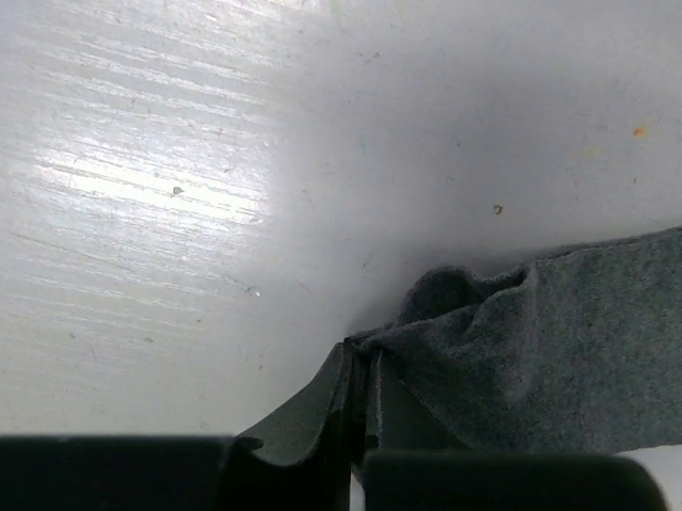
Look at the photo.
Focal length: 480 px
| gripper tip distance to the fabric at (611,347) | 8.1 cm. |
